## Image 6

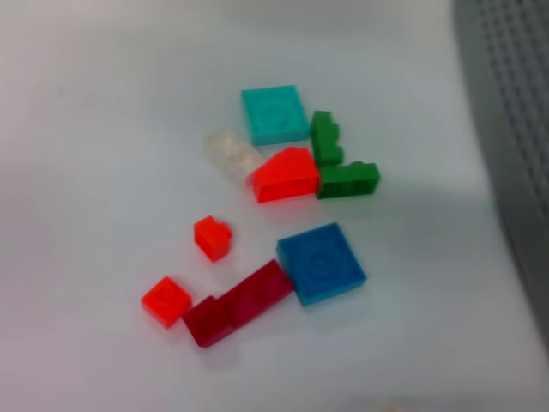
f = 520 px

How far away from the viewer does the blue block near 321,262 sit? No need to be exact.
24 centimeters
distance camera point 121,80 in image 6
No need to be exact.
29 centimeters
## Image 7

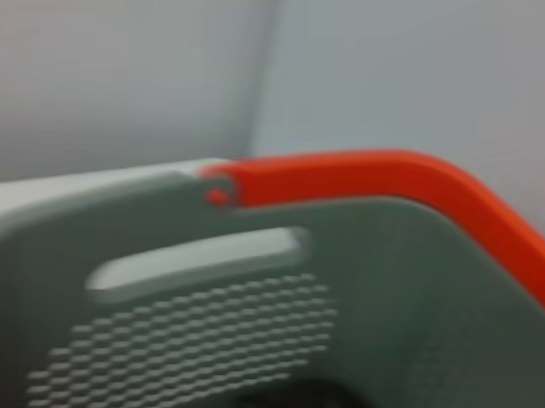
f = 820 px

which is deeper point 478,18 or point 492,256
Point 478,18
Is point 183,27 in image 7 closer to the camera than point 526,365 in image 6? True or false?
False
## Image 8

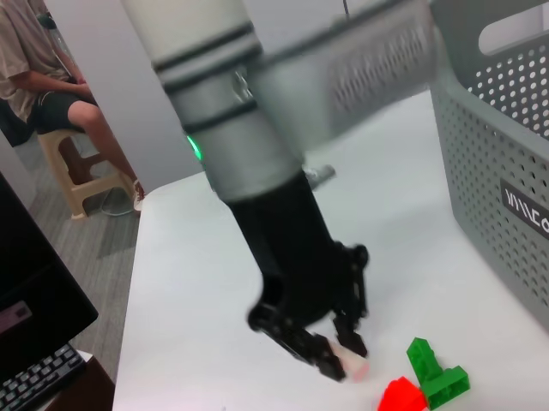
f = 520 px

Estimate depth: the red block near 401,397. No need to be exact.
34 centimeters
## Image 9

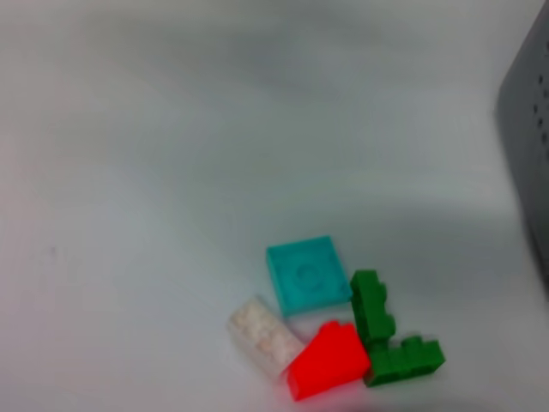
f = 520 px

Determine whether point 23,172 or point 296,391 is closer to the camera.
Point 296,391
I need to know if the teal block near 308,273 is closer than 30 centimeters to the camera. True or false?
True
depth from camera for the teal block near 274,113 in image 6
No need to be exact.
28 centimeters
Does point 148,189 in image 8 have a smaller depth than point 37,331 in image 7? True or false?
False
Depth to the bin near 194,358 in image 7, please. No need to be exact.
45 centimeters
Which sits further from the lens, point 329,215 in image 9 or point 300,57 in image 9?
Point 300,57 in image 9
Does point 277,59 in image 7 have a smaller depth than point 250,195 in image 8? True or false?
False
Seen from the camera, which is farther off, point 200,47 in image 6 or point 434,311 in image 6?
Point 200,47 in image 6
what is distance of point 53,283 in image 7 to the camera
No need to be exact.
36 centimeters
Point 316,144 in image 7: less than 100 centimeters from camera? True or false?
True
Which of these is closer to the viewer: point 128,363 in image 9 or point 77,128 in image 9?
Point 128,363 in image 9
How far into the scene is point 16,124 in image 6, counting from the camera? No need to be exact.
27 centimeters
